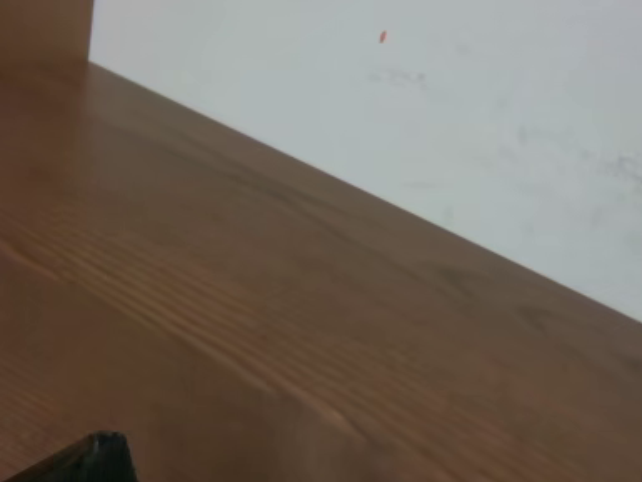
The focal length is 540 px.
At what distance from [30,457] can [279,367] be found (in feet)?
0.48

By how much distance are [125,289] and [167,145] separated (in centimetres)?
24.8

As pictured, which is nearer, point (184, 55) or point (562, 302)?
point (562, 302)

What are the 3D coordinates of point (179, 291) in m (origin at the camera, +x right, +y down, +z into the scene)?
(-0.099, 0.036, 0.395)

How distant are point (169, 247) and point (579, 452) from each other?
344 mm

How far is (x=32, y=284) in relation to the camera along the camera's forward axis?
1.178 feet

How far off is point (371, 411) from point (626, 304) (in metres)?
0.38

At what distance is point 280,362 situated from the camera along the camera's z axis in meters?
0.36

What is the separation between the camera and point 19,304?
0.34 meters

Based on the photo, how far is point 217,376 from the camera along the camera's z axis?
336 millimetres

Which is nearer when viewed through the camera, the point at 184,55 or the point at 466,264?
the point at 466,264

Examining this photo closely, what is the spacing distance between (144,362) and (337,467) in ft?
0.42

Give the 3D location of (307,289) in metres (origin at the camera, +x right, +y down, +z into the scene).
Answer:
(-0.010, 0.040, 0.442)

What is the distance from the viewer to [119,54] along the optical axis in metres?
0.71

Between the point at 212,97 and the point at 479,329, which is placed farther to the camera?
the point at 212,97

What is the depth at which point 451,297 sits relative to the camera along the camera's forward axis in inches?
19.63

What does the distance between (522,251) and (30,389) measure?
0.49 m

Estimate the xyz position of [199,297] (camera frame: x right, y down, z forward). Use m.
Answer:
(-0.086, 0.041, 0.395)

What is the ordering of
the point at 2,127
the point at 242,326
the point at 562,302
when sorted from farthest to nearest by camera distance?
1. the point at 562,302
2. the point at 2,127
3. the point at 242,326

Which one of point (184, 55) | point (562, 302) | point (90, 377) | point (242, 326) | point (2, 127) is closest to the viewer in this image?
point (90, 377)

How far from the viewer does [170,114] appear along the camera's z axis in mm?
665

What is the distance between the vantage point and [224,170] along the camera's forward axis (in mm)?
579

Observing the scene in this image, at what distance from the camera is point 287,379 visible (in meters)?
0.35
